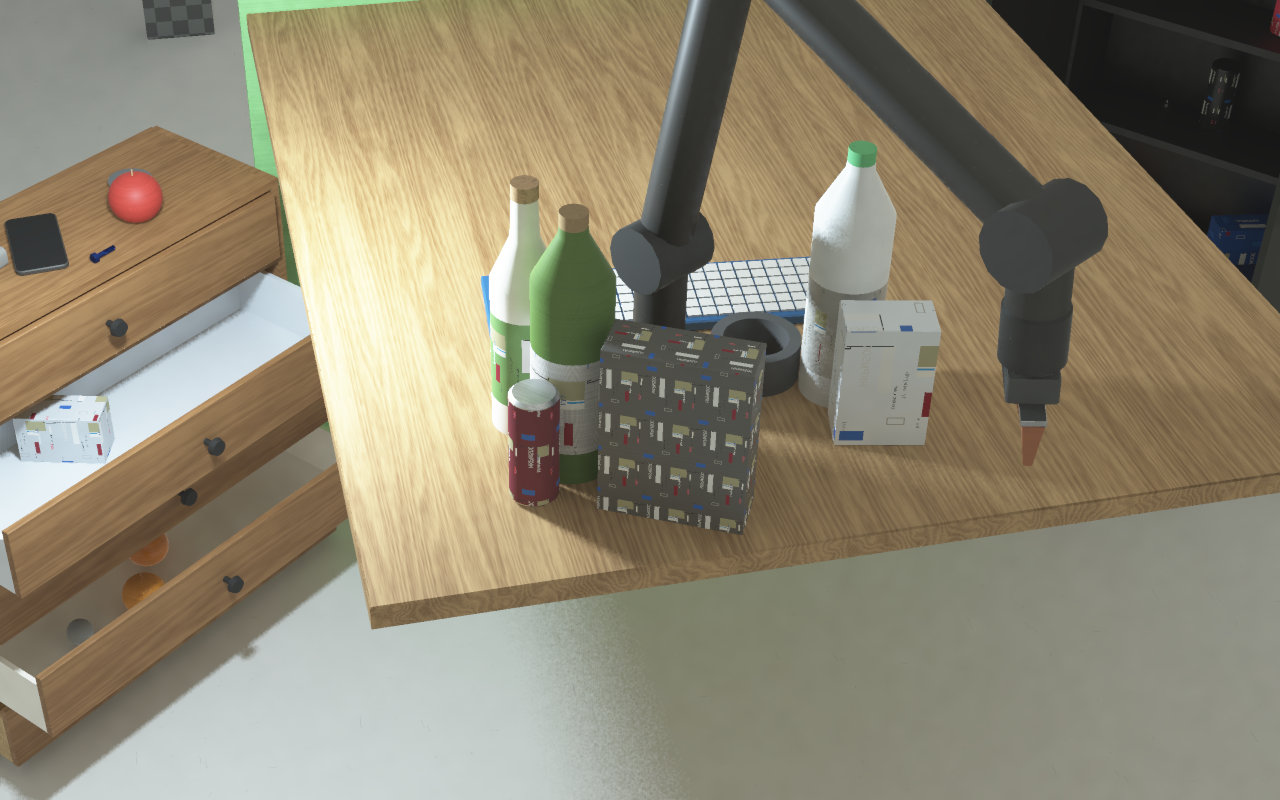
### Tell me: the bottle @ (572, 335) or the spot at pixel (287, 345), which is nearer the camera?
bottle @ (572, 335)

### Need depth of the can @ (534, 442) from the camera. In feet, please. Leave out the unit.
6.4

### From the camera, how far is the box @ (679, 425), in feet? Leave out the unit.
6.2

